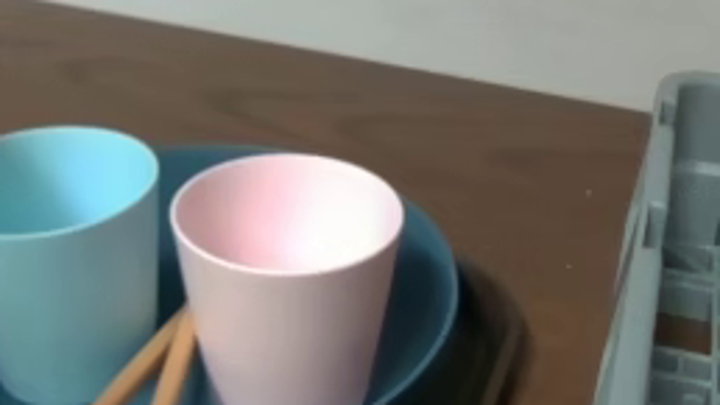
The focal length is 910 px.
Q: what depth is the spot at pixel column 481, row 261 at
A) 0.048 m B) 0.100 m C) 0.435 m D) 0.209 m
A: C
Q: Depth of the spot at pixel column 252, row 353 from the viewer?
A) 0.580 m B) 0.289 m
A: B
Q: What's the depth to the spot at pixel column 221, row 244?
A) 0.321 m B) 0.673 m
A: A
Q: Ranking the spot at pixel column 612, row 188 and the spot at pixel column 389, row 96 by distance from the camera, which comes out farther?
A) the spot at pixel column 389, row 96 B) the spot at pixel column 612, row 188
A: A
